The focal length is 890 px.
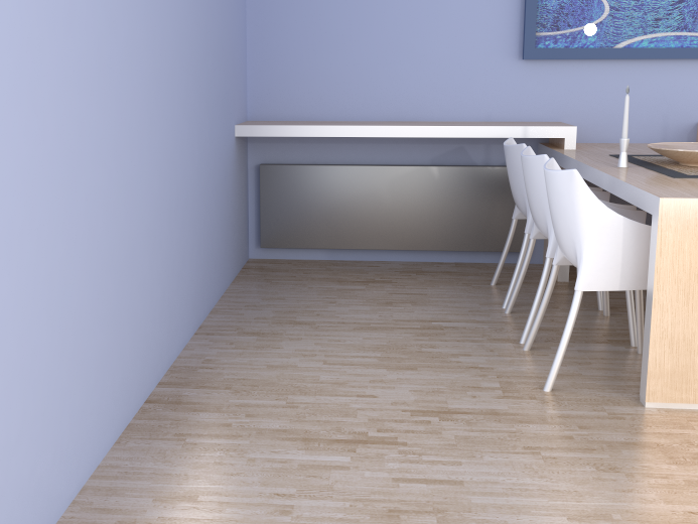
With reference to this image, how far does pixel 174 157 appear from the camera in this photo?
11.3ft

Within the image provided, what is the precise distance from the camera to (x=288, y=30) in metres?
5.17

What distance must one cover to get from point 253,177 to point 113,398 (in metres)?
2.81

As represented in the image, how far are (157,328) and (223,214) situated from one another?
54.6 inches

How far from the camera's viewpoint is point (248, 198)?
17.6 feet

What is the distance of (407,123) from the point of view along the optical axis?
5.03 metres

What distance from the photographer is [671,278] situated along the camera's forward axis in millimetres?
3018

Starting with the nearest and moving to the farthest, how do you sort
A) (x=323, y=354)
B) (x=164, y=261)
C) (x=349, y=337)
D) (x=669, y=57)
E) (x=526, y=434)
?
(x=526, y=434) < (x=164, y=261) < (x=323, y=354) < (x=349, y=337) < (x=669, y=57)

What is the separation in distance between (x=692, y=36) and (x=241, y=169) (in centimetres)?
262

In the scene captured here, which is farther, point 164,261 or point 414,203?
point 414,203

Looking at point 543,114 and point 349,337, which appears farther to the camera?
point 543,114

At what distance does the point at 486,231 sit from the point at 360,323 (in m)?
1.51

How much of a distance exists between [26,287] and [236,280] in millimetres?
2872

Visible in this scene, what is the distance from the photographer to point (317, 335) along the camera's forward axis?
3.89 m

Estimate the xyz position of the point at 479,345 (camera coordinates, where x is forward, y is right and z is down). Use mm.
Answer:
(3783, 544, 346)

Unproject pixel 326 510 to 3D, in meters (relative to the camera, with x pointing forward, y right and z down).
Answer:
(2.35, -0.06, 0.65)

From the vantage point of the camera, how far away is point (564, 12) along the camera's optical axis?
5029 millimetres

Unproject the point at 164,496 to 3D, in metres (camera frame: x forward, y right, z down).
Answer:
(2.40, -0.50, 0.63)

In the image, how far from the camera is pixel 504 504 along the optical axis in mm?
2404

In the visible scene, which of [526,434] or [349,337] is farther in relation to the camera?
[349,337]

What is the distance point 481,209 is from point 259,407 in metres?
2.60

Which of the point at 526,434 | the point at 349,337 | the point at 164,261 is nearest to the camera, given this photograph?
the point at 526,434

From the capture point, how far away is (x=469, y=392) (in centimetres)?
323
